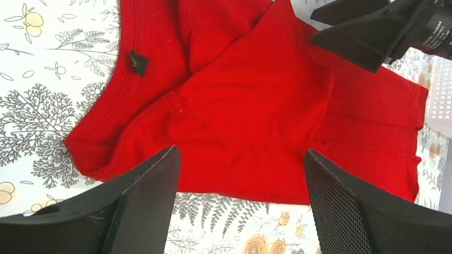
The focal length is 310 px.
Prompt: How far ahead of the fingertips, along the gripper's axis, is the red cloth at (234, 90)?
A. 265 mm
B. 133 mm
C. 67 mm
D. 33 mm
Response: B

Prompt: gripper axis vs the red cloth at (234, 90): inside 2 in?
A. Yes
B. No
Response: B

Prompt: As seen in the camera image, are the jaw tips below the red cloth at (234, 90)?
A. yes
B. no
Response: A

